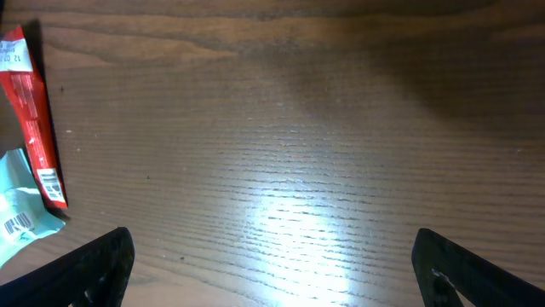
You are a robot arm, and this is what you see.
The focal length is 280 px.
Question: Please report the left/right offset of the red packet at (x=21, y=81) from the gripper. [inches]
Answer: Estimate: 8.0 inches to the left.

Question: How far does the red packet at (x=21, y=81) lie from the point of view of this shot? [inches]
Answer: It's about 8.8 inches away.

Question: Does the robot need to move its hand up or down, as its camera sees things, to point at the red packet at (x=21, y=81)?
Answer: Up in the wrist-cam view.

